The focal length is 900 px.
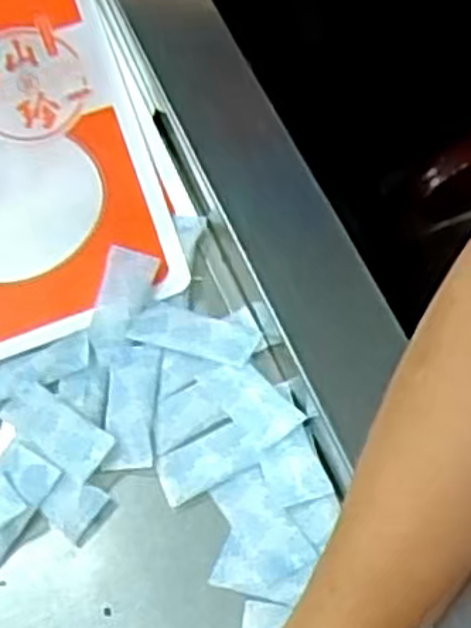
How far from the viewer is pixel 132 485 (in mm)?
454

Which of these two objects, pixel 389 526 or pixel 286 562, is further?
pixel 286 562

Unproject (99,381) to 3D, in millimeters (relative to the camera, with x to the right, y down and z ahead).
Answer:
(-73, 37, 485)

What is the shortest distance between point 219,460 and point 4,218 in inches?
8.14

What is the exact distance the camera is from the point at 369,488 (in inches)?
12.20

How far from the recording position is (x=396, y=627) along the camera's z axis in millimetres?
297

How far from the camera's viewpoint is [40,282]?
1.731 ft

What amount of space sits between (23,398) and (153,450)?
0.264ft

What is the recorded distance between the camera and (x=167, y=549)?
43.5 cm

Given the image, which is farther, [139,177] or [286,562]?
[139,177]

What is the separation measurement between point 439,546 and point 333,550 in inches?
1.45

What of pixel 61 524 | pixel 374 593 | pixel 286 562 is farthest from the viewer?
pixel 61 524

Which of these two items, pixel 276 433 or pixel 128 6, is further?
pixel 128 6

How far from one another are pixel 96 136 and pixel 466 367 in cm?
32.9

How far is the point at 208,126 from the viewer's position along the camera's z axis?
48.6 centimetres

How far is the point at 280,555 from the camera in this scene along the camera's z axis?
0.410 metres

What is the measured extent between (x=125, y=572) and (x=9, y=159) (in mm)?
266

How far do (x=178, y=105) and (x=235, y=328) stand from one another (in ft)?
0.409

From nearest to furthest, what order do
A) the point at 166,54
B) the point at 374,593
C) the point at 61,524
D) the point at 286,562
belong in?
the point at 374,593 → the point at 286,562 → the point at 61,524 → the point at 166,54

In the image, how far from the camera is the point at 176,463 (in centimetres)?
45.4

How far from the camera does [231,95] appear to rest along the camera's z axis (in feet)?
1.618

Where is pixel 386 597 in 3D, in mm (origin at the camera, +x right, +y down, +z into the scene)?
(51, 96, 294)

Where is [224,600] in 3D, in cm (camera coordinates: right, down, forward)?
(-0.5, 13.6, 41.4)
